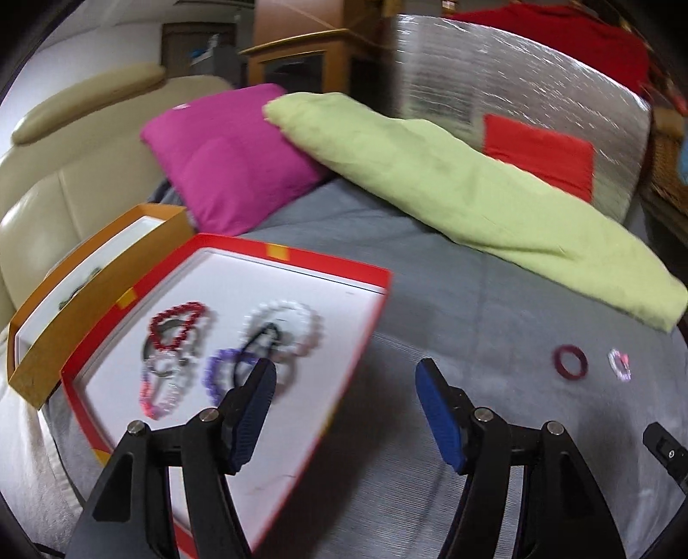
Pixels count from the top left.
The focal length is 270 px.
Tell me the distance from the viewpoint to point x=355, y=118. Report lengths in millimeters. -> 342 millimeters
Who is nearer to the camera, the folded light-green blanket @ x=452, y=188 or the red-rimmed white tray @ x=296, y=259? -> The red-rimmed white tray
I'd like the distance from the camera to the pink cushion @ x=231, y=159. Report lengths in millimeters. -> 352 millimeters
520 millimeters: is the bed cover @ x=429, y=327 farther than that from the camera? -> No
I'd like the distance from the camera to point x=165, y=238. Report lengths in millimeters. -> 291 millimeters
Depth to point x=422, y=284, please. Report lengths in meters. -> 0.283 meters
